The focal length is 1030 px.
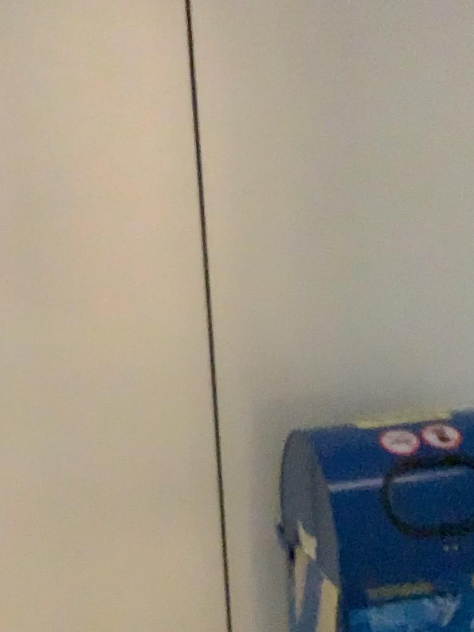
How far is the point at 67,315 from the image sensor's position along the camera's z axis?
6.25 feet

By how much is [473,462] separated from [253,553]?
585mm

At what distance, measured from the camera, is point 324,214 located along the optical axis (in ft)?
6.44

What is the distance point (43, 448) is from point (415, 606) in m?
0.76

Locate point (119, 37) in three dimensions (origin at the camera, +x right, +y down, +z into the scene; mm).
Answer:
(-203, -483, 1851)

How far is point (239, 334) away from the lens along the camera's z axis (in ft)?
6.46

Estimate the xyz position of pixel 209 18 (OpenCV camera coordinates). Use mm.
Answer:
(-45, -525, 1871)

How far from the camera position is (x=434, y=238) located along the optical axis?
2.01 m

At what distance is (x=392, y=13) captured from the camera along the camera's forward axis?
193 centimetres

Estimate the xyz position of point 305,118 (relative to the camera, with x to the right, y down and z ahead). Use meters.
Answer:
(0.13, -0.36, 1.93)

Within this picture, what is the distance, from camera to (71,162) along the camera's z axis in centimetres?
187

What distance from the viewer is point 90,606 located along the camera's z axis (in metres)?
1.99

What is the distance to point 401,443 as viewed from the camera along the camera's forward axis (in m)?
1.67

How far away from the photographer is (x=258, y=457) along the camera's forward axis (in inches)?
79.4
